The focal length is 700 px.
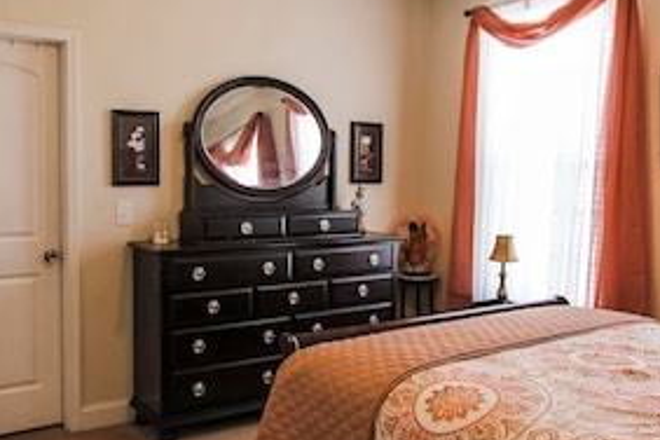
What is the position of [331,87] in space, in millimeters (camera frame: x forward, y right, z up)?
(4368, 9, 836)

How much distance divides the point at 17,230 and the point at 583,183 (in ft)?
9.61

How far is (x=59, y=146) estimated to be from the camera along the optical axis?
3562 millimetres

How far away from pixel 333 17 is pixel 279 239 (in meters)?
1.47

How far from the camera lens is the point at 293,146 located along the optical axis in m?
4.18

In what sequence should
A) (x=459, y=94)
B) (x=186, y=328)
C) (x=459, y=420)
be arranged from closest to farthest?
(x=459, y=420)
(x=186, y=328)
(x=459, y=94)

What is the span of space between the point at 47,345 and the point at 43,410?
35cm

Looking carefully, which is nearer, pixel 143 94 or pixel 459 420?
pixel 459 420

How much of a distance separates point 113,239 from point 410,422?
2306mm

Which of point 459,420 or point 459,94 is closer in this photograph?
point 459,420

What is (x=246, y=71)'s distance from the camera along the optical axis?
404 cm

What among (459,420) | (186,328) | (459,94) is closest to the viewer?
(459,420)

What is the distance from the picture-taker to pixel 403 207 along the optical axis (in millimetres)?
4818

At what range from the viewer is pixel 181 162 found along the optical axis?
12.7 ft

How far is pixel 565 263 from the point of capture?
3.79 meters

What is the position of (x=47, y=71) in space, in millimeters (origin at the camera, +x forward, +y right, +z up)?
(3514, -1426, 755)

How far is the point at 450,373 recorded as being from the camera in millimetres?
2073

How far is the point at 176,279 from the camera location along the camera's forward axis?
3447 millimetres

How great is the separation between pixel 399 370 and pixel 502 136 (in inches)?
95.0

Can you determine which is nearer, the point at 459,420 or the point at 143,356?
the point at 459,420

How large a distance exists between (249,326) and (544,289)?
165cm

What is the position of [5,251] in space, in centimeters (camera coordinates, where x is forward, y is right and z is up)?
(349, -162, -15)

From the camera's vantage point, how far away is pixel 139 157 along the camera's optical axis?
372 centimetres
